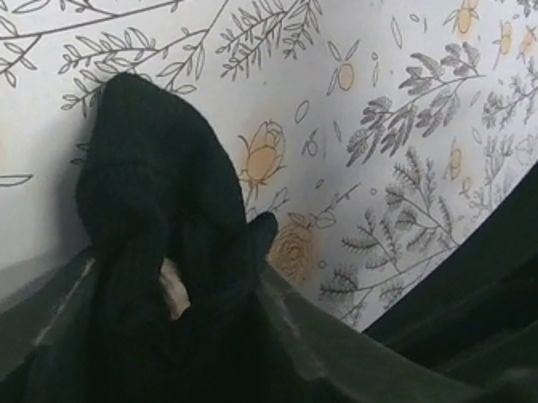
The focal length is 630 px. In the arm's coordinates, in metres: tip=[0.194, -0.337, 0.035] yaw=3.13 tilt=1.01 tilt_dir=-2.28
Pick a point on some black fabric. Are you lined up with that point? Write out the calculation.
Black fabric: pixel (178, 395)
Spot straight below the gripper: (172, 265)
Error right in the image ≈ -0.015 m
Error up in the image ≈ -0.022 m
Image right, in the arm's axes = (cos(yaw), sin(yaw)) = (cos(3.13), sin(3.13)) = (-1.000, 0.012)
Image up, in the arm's axes = (-sin(yaw), cos(yaw)) = (-0.012, -1.000)
Move = error right · image right + error up · image up = -0.015 · (-1.000, 0.012) + (-0.022) · (-0.012, -1.000) = (0.015, 0.022) m
Target = tip + move = (0.194, -0.337) + (0.015, 0.022) = (0.209, -0.315) m
Length of the move = √(0.015² + 0.022²) = 0.027 m
Lined up (within 0.02 m)? 0.027 ≥ 0.02, so no
